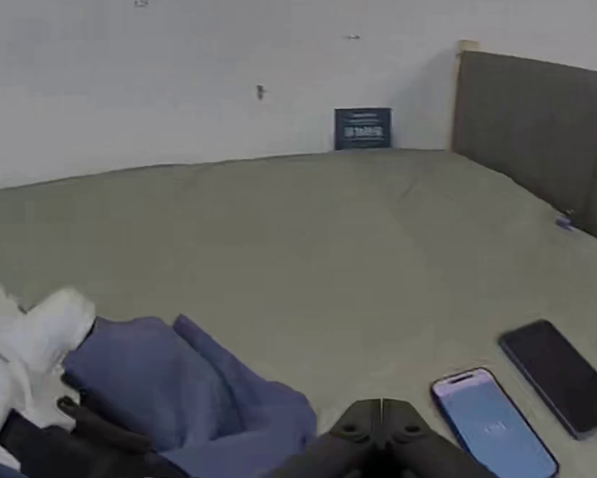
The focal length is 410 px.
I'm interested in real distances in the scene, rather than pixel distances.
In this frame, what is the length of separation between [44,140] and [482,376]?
4.235ft

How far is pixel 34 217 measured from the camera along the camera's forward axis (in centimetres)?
84.7

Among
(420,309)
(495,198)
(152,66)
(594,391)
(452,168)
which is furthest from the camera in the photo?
(152,66)

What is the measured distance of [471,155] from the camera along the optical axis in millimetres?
1019

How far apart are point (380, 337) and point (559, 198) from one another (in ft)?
1.562

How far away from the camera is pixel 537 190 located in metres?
0.727

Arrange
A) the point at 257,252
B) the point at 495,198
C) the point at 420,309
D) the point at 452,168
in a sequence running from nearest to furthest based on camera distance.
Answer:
the point at 420,309 → the point at 257,252 → the point at 495,198 → the point at 452,168

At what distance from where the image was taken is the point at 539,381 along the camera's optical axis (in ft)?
1.212

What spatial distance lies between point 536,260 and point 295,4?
92.9cm

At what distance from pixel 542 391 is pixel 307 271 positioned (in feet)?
1.178

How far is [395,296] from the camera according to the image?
531 mm

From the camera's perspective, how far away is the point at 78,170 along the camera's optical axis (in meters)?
1.158

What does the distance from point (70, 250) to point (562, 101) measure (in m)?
0.965

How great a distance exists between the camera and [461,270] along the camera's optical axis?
1.838 ft

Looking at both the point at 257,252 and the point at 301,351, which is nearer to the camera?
the point at 301,351

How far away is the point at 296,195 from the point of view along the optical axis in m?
0.871

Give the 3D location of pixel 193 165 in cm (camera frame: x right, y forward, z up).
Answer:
(-30.4, 113.9, 20.4)

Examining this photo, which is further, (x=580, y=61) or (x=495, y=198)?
(x=580, y=61)

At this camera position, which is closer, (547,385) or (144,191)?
(547,385)

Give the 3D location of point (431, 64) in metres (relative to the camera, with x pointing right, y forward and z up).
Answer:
(0.393, 1.139, 0.543)

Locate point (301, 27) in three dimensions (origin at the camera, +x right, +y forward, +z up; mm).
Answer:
(-11, 1064, 594)

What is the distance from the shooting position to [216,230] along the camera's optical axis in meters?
0.739

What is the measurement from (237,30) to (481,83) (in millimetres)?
688
